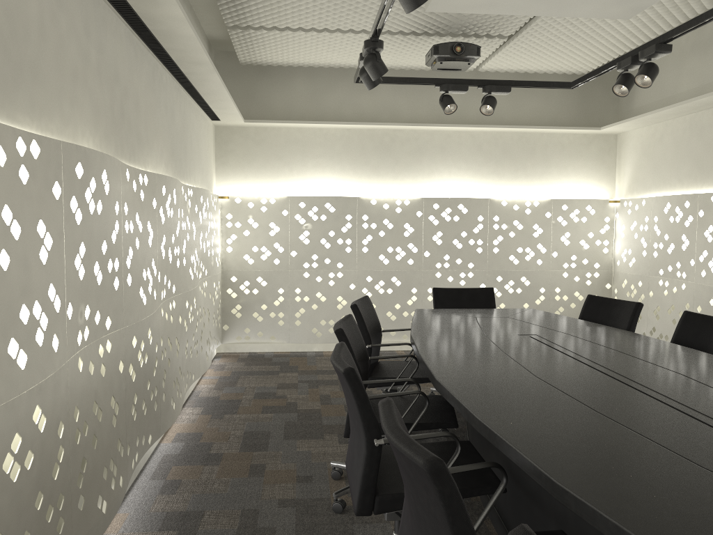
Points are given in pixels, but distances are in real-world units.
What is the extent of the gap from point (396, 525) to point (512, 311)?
1946 mm

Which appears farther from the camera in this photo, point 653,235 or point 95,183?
point 653,235

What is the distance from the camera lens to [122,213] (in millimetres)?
2412

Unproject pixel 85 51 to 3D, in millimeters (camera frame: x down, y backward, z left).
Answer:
(-760, -2178, 954)

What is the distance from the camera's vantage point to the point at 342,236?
215 inches

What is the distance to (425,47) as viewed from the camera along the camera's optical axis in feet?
15.2

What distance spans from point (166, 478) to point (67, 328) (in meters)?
1.27

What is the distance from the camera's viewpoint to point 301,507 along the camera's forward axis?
2558mm

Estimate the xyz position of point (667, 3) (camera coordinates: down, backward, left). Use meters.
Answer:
(-1.57, -3.66, -1.84)

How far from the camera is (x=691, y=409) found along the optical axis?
1755 millimetres

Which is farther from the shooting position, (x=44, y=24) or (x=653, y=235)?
(x=653, y=235)

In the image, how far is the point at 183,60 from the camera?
3.24m

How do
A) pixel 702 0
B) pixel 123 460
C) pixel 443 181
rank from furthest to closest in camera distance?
1. pixel 443 181
2. pixel 702 0
3. pixel 123 460

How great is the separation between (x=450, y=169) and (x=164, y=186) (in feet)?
10.4

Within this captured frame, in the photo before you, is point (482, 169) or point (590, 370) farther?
point (482, 169)

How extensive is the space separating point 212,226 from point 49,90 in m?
3.02

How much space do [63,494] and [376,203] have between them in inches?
158

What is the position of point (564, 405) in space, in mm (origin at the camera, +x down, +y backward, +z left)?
(397, -1775, -598)

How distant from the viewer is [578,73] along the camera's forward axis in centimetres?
540

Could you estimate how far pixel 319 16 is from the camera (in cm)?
393

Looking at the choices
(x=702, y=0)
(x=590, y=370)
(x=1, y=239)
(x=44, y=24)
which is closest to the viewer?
(x=1, y=239)

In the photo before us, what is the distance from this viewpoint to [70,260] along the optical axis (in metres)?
1.87

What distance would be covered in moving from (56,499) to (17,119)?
107 centimetres
